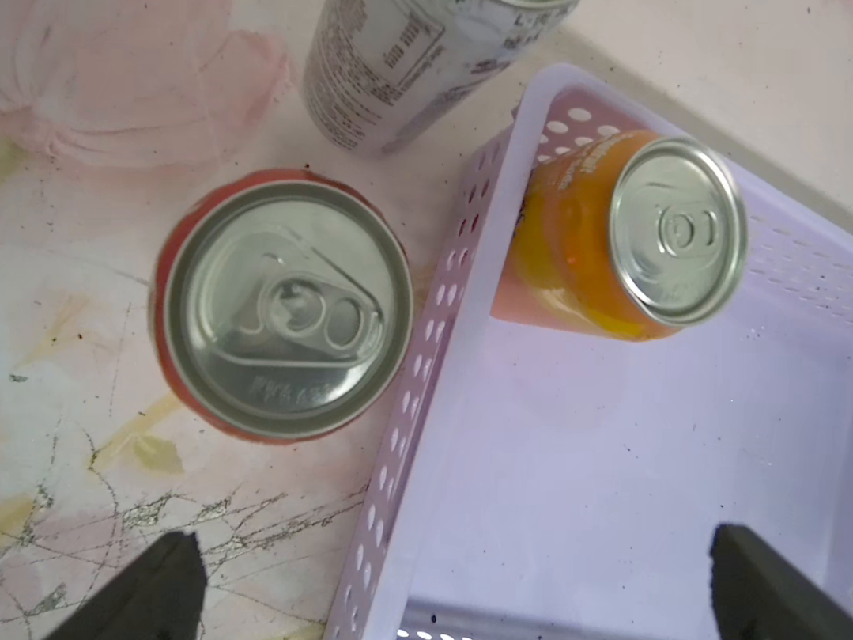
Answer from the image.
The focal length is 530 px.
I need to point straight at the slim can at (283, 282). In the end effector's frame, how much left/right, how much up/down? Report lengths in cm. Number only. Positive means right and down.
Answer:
[-3.9, -2.8]
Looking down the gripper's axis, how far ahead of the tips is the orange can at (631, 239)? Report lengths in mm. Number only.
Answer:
81
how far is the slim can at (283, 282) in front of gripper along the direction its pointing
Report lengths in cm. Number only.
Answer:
4.4
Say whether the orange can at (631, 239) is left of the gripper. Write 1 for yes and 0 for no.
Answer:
0
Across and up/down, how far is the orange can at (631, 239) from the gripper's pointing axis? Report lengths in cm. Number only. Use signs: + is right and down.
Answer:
[5.2, -2.2]
